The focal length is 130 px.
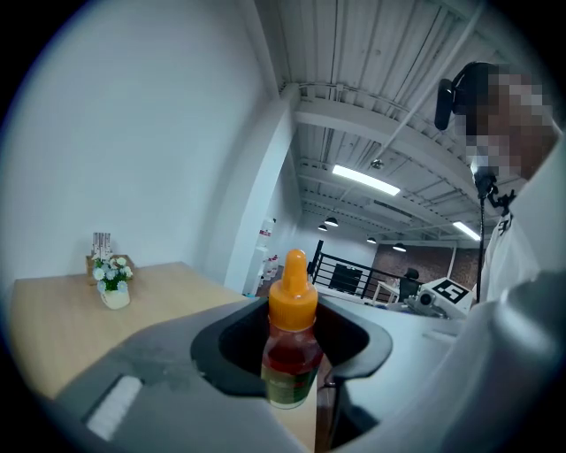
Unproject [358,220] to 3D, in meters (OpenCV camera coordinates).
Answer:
(2.476, -0.271, 4.235)

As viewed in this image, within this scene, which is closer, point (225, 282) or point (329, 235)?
point (225, 282)

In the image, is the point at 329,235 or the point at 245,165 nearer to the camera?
the point at 245,165

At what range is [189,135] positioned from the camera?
0.600 m

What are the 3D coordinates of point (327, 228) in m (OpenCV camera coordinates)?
(1.386, 0.002, 4.339)

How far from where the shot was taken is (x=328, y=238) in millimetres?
4315

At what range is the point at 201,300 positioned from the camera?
0.534m

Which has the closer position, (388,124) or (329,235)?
(388,124)

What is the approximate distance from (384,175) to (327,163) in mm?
1265

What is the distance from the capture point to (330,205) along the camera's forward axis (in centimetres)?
424.3

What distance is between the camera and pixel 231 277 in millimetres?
1188

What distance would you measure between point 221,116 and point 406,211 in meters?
4.107

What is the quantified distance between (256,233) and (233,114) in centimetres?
118.4

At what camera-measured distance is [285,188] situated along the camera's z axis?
293.6 centimetres

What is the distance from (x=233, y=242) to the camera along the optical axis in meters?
1.100

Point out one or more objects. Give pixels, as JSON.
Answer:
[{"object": "bottle", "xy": [289, 340]}]

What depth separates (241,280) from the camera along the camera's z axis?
4.787ft

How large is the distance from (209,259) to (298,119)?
1948 millimetres
